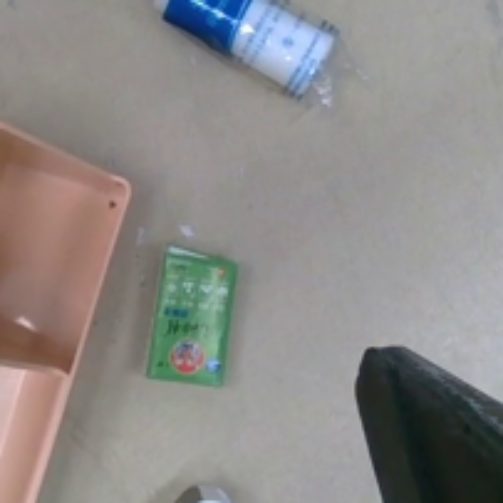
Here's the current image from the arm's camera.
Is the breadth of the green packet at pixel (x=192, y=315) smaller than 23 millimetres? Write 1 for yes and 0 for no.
0
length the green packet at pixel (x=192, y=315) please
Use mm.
About 57 millimetres
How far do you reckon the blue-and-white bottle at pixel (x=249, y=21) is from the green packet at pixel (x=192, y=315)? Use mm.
About 131 millimetres
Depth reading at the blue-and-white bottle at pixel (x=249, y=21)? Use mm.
About 327 millimetres
